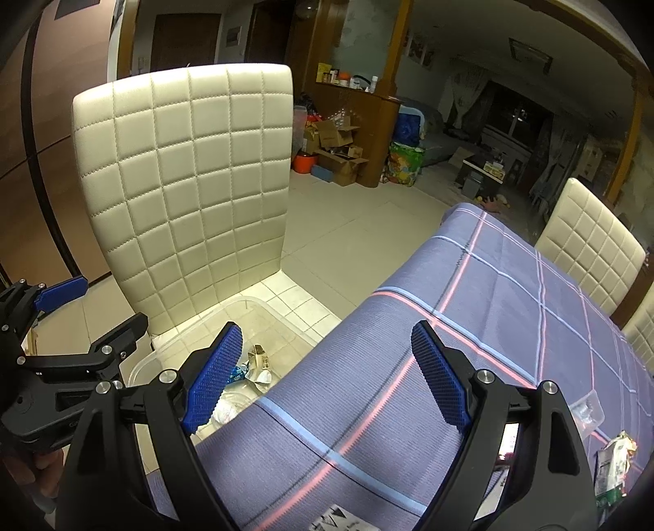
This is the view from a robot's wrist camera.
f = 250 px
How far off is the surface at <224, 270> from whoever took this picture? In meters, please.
It's about 0.512 meters away.
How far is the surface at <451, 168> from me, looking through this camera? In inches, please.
Depth: 140.3 inches.
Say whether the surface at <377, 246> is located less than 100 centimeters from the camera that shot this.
No
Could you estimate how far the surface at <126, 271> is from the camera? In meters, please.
Depth: 0.316 meters.
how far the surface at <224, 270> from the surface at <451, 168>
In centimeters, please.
410.5 centimeters
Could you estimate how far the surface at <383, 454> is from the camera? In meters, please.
0.133 meters or so.
